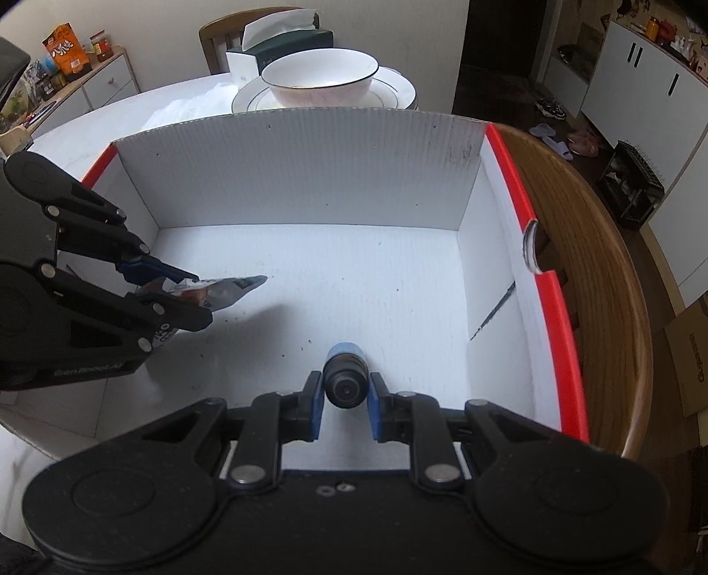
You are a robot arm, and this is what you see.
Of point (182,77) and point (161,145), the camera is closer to point (161,145).
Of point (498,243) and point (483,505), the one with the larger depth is point (498,243).
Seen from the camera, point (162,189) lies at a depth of 24 cm.
